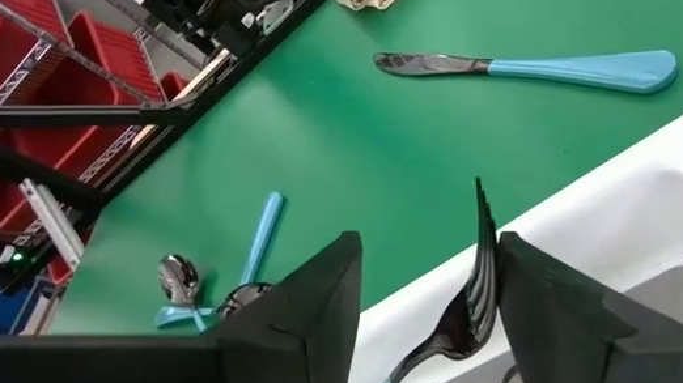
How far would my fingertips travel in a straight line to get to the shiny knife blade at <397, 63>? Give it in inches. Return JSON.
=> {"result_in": 8.6}
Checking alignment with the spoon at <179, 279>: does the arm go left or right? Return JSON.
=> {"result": "left"}
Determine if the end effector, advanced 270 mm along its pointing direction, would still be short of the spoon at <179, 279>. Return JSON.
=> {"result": false}
